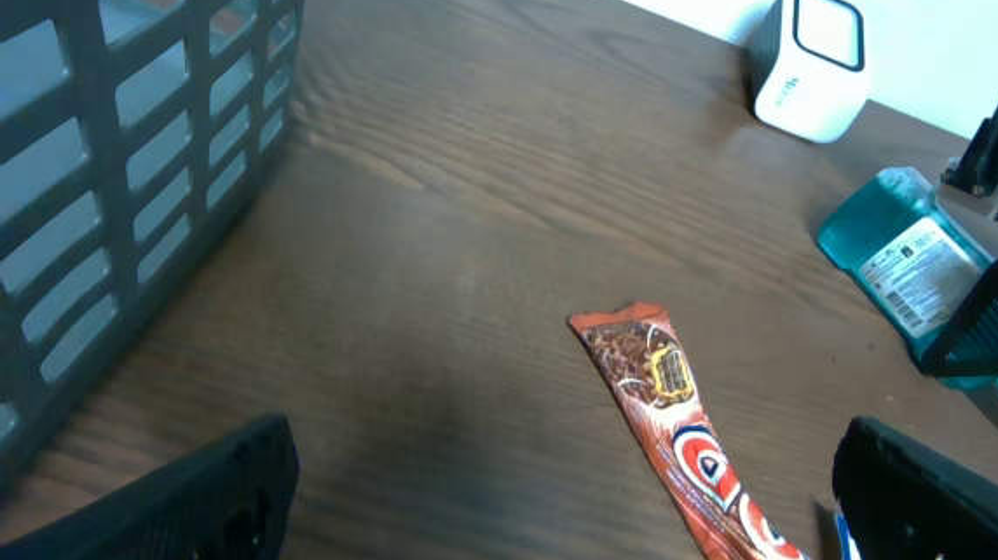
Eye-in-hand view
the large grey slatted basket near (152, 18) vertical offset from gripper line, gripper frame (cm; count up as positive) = +6
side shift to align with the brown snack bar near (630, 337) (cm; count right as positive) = +3
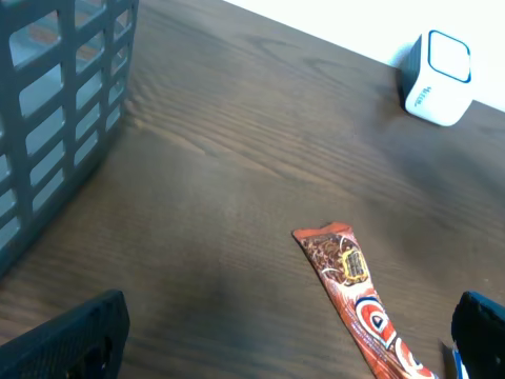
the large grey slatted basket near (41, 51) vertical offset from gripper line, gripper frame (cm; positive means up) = +6
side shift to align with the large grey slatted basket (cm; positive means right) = -9
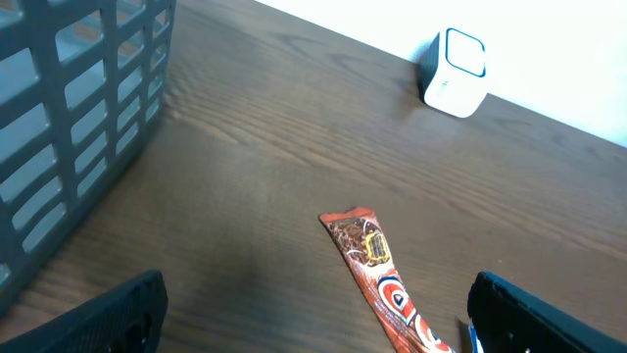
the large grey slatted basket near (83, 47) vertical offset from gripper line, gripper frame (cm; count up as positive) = +6
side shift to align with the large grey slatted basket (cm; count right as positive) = -10
